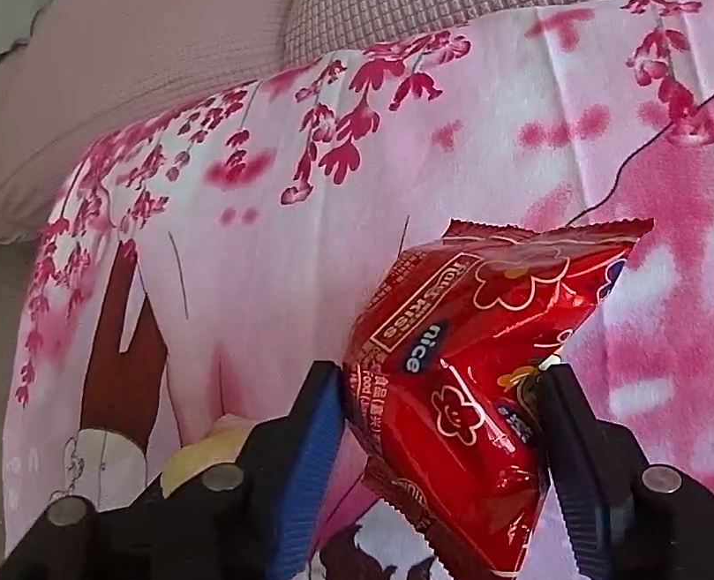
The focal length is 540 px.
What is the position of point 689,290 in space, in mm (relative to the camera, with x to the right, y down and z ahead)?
(96, 2, 138)

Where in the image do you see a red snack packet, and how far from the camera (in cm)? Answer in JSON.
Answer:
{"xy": [470, 361], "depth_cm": 9.3}

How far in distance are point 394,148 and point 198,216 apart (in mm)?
122

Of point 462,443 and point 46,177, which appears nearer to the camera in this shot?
point 462,443

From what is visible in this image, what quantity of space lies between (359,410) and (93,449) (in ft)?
0.799

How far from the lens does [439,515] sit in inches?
3.83

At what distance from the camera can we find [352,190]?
8.71 inches

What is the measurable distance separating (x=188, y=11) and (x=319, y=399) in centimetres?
42.5

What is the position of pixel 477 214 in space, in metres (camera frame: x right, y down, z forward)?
(0.042, -0.026, 0.185)

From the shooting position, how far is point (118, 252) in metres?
0.315

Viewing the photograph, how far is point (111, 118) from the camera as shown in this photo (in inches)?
17.47

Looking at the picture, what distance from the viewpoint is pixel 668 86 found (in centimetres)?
15.0

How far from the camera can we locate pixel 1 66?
0.915 m

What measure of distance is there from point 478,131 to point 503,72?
0.027m

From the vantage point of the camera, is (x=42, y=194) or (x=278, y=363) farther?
(x=42, y=194)

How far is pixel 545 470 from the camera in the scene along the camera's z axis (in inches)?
3.80

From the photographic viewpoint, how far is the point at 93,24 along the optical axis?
55.4 centimetres
